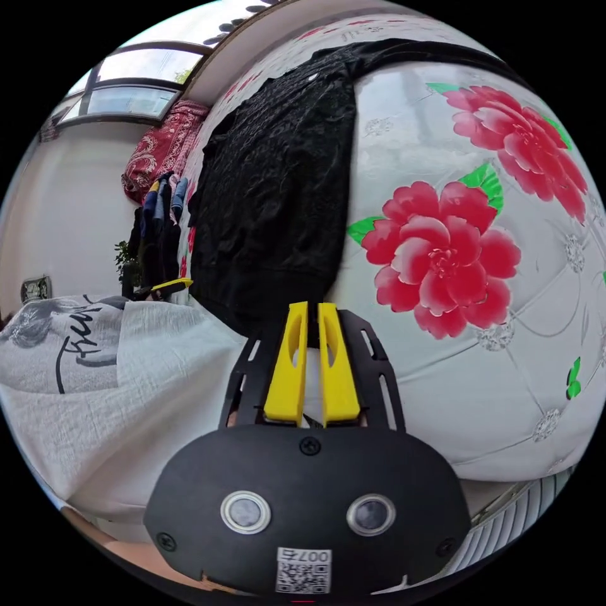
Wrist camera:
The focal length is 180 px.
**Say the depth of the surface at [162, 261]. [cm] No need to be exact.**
57 cm

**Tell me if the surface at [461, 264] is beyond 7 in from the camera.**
no

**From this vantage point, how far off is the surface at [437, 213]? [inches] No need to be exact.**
4 in

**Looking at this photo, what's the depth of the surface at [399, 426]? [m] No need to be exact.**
0.05 m

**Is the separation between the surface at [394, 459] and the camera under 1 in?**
no

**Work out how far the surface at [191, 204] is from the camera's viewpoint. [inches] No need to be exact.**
17 in

